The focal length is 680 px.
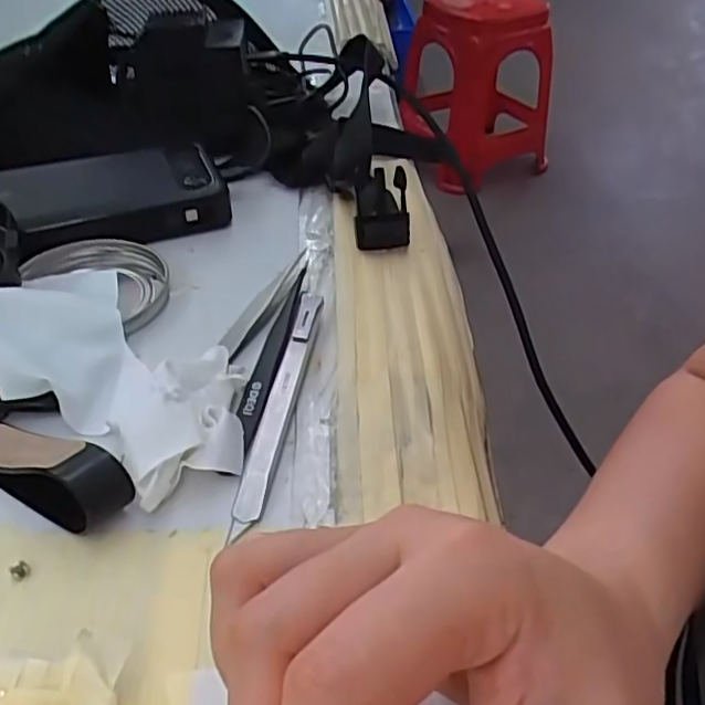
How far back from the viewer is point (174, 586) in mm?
234

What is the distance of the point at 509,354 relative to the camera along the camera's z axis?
124.6 cm

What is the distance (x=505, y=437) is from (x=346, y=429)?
1.07 metres

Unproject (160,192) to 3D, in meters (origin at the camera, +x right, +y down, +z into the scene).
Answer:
(-0.111, -0.092, 0.395)

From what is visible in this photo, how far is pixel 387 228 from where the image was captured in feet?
1.22

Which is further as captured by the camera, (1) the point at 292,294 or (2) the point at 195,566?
(1) the point at 292,294

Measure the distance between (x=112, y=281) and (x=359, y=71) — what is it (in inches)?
11.29

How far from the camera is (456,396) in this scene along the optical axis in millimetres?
301

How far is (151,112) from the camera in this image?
0.49 m

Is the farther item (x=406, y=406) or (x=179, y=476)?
(x=406, y=406)

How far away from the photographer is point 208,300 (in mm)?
356

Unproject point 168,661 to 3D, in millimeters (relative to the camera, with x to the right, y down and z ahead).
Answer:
(-57, 96, 213)

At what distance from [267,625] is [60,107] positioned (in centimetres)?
44.5

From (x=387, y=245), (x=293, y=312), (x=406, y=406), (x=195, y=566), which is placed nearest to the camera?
(x=195, y=566)

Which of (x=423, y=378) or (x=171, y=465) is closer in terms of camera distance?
(x=171, y=465)

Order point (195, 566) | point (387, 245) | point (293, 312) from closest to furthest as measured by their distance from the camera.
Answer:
point (195, 566) → point (293, 312) → point (387, 245)

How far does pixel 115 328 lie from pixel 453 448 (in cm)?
16.7

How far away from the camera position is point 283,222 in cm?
42.4

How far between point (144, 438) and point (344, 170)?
23.7 centimetres

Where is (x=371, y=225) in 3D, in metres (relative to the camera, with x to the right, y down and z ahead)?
(0.010, -0.068, 0.369)

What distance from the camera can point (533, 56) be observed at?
201.7cm

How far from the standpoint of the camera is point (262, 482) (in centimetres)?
26.3

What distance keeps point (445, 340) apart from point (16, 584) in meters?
0.21
